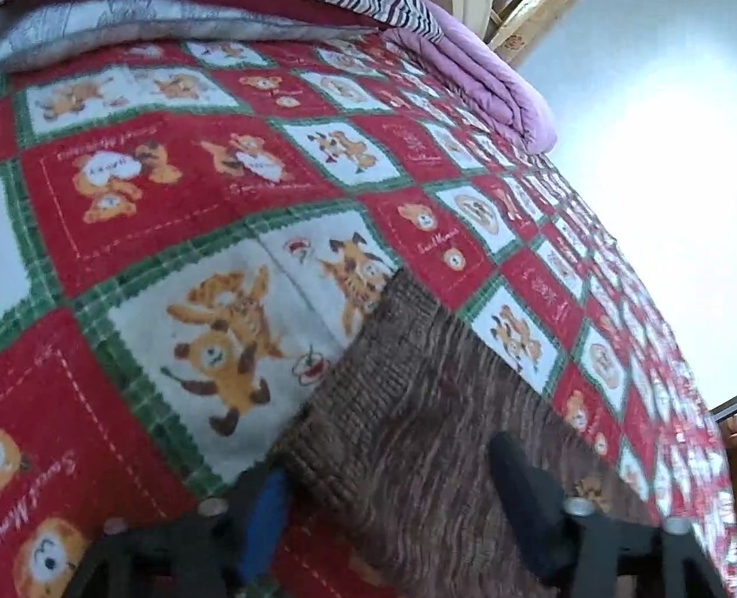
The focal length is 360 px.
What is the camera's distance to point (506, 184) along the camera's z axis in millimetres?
438

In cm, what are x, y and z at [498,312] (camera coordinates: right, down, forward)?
(9.2, 0.9, 24.2)

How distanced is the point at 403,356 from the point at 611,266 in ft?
2.261

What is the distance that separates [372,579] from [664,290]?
2.024 metres

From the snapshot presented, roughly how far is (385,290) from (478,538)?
0.126 m

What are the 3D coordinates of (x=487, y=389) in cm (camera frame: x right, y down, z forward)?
(6.4, 4.8, 18.0)

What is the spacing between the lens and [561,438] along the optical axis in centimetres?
19.4

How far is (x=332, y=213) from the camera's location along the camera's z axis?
0.193 meters

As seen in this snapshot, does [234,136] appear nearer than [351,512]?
No

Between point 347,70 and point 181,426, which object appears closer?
point 181,426

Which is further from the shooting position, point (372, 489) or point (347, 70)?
point (347, 70)

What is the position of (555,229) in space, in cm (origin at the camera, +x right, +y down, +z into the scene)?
(27.2, -11.0, 46.9)

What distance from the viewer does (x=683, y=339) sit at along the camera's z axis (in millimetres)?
1344

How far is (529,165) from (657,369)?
1.577 feet

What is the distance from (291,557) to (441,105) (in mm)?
623

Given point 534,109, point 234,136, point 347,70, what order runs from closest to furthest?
point 234,136 → point 347,70 → point 534,109

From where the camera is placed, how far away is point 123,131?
0.139 meters

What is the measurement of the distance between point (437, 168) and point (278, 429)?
0.948ft

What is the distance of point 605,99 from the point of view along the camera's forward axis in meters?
1.341

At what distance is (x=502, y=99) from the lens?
2.161ft

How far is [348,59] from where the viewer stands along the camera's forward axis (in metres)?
0.420

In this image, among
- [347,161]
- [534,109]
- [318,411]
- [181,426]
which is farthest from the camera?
[534,109]

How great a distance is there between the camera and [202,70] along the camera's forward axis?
0.225m
